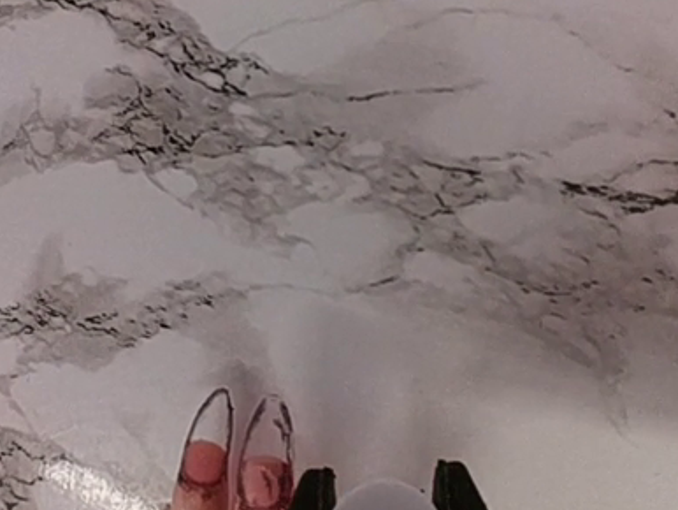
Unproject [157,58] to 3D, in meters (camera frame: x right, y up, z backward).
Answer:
(-0.052, 0.054, -0.161)

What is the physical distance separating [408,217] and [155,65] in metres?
0.084

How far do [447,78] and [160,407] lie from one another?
0.377ft

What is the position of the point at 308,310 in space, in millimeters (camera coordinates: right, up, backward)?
(-8, -13, -148)

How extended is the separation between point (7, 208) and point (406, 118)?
0.432 feet

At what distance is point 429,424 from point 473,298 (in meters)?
0.032

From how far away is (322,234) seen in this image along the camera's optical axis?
0.147m

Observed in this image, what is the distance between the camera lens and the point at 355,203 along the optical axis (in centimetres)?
14.4

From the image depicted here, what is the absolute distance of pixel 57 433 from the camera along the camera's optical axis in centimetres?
17.3

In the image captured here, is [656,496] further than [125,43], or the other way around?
[125,43]

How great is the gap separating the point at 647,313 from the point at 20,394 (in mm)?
184

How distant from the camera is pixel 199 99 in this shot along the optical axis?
0.514ft

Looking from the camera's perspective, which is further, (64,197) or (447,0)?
(64,197)

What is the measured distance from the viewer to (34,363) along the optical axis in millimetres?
175

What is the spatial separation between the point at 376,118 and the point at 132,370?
3.79 inches

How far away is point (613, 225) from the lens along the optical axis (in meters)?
0.127

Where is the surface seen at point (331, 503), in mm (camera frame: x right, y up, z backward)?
(-1, -37, -85)

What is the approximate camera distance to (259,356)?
15.2 cm

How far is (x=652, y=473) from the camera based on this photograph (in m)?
0.124

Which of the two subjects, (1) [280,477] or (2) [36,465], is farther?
(2) [36,465]

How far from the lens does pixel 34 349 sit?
0.175 m
